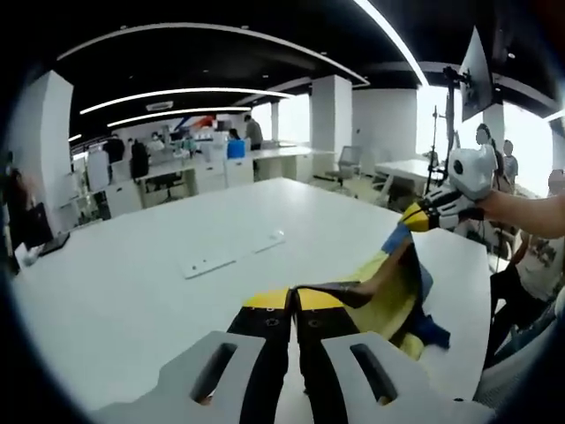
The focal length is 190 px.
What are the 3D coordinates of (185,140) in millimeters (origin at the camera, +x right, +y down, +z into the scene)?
(-3071, -2012, 4623)

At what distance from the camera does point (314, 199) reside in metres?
0.83

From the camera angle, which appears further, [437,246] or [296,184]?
[296,184]

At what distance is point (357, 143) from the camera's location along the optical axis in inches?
187.43

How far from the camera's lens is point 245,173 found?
8.038 ft

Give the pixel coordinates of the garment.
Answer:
(393,297)

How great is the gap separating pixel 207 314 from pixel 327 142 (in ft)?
14.52

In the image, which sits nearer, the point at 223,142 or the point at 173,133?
the point at 223,142

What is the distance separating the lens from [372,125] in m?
4.28

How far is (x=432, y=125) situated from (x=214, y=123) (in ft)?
21.73

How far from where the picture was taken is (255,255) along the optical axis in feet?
1.46

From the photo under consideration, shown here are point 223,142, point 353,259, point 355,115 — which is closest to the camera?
point 353,259

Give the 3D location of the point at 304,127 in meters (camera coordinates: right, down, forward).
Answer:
(0.393, -2.322, 5.024)

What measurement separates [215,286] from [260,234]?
0.757 feet

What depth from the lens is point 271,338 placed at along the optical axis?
0.199ft

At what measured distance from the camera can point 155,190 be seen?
2564 mm

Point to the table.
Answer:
[132,283]

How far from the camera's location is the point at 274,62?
3.11 m

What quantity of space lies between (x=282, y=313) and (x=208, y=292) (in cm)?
30.8
